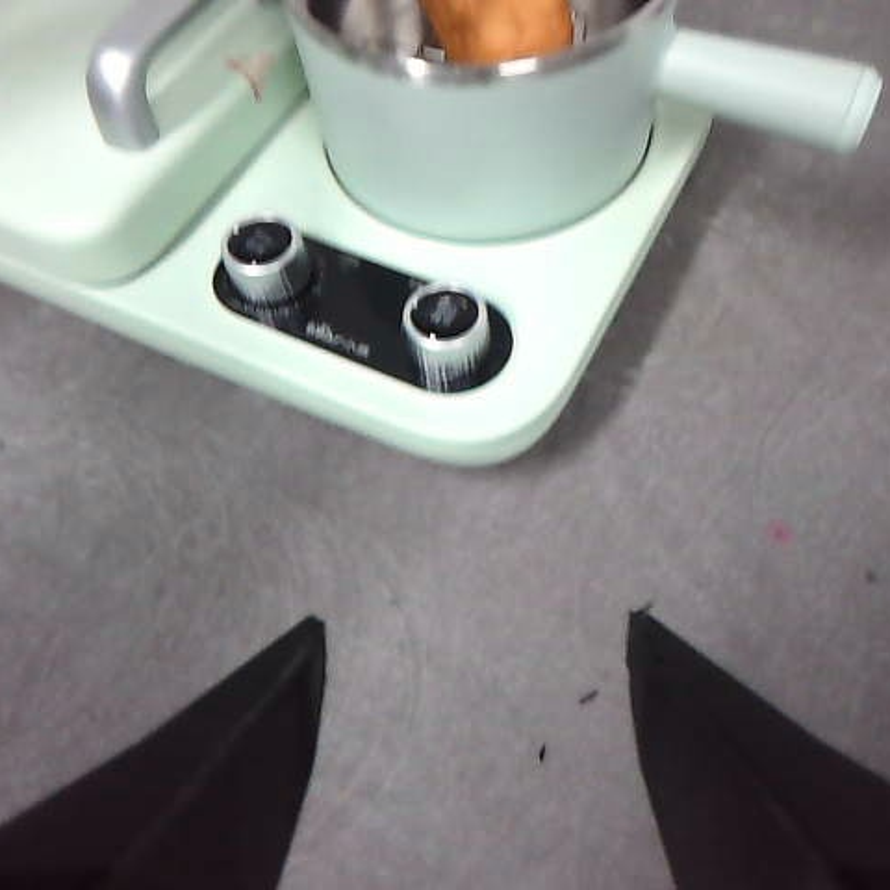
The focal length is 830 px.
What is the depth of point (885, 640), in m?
0.323
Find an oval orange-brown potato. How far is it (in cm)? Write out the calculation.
Pixel: (483, 32)
Edge pixels: (436, 32), (572, 32)
Apparent size = 572 − 436 = 136 px
Actual size ≈ 5.7 cm
Distance from the camera = focal length × actual size / apparent size = 830 × 5.7 / 136 = 34.8 cm
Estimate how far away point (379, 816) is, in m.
0.301
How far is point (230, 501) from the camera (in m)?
0.367
